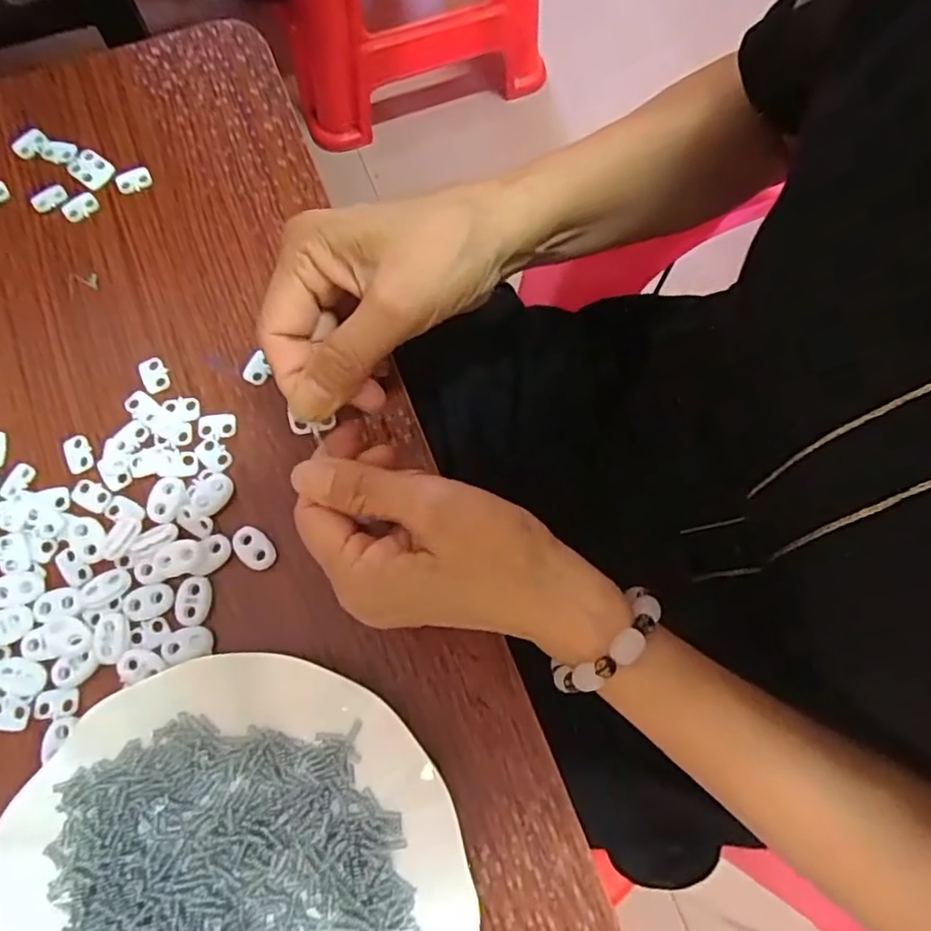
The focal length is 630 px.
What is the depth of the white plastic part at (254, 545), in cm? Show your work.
Edge pixels: (238, 529), (269, 568)
Physical size ≈ 2.4 cm
Size in pixels = √((269 - 238)² + (568 - 529)²) = 50 px
Depth = focal length × physical size / size in pixels = 630 × 2.4 / 50 = 30.2 cm
